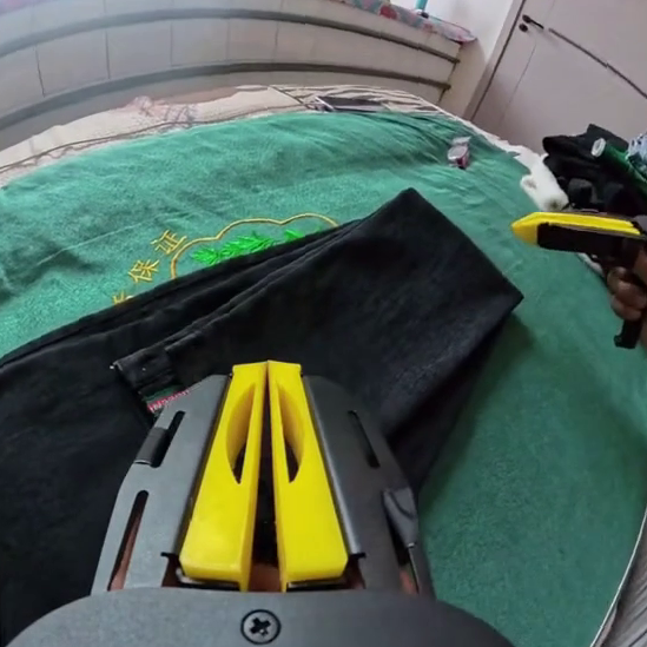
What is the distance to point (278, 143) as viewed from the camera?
418 mm

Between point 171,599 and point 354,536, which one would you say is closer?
point 171,599

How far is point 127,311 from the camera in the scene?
21.8 centimetres

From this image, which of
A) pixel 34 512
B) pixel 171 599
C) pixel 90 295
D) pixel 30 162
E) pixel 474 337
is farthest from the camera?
pixel 30 162

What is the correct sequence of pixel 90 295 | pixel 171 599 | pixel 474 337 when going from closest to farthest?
pixel 171 599 → pixel 90 295 → pixel 474 337

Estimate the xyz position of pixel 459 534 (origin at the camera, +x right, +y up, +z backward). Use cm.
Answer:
(10.1, -14.2, -19.3)

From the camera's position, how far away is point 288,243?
29.9 cm

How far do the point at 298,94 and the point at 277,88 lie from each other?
0.182 ft

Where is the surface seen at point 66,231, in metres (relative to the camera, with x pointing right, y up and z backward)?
(-0.240, 0.098, -0.251)

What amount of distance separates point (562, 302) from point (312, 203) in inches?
14.09

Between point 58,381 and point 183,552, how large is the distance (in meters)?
0.18

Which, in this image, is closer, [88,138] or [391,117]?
[88,138]

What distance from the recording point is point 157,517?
0.06 metres

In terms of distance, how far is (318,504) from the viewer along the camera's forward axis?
6.9 centimetres

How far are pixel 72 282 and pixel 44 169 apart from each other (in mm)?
208

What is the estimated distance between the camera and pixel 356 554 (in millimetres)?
59

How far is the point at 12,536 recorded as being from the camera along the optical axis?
0.10 metres

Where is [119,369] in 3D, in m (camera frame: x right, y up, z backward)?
(-0.131, -0.027, -0.185)

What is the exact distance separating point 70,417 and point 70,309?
0.10 m

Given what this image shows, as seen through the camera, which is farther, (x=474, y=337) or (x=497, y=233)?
(x=497, y=233)

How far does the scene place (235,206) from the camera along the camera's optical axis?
0.33 meters

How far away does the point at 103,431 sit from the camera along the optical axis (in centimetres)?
15.7

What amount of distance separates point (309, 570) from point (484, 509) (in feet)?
0.71
